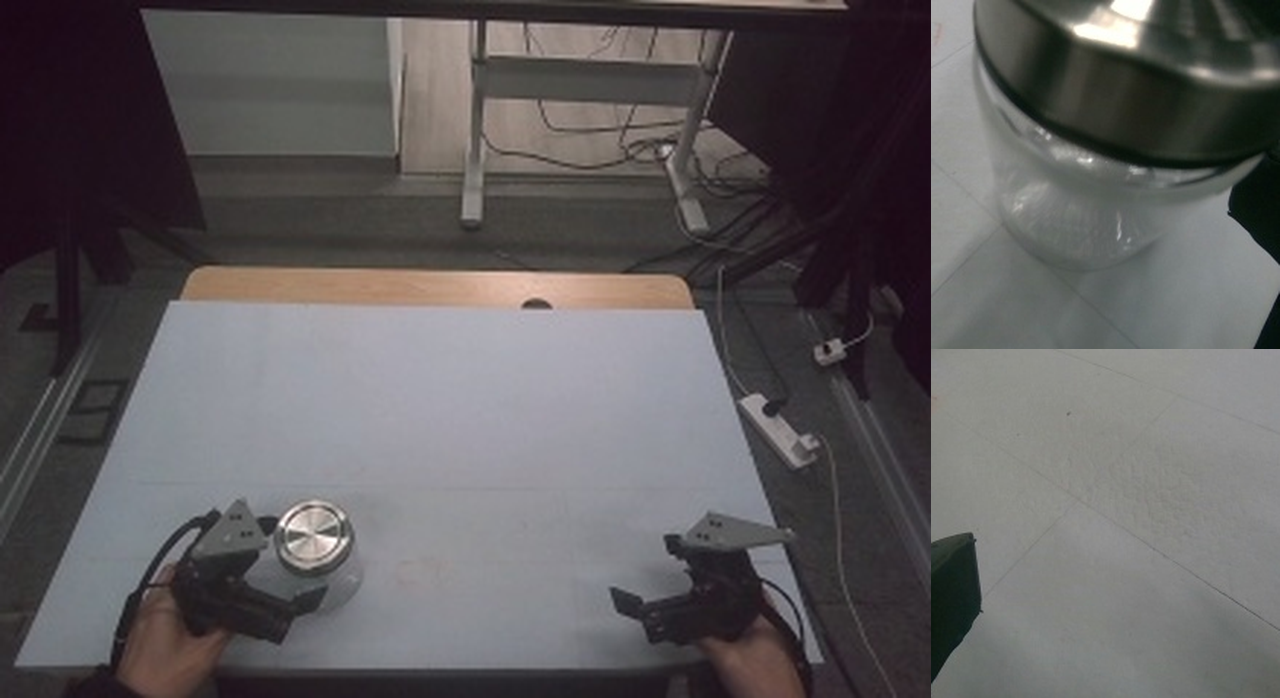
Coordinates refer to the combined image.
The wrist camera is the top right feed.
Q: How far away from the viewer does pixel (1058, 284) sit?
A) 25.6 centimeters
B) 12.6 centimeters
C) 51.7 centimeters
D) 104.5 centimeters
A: B
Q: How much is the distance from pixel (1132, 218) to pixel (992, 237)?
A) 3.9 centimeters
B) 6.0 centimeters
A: B
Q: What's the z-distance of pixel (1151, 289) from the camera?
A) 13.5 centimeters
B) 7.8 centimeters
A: A
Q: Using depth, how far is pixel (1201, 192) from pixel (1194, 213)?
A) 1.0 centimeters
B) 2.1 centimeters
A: A
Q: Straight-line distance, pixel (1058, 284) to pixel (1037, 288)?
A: 0.8 centimeters
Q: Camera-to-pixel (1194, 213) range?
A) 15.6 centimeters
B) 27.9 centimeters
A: A
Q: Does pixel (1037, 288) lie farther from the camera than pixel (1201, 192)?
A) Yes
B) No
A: B
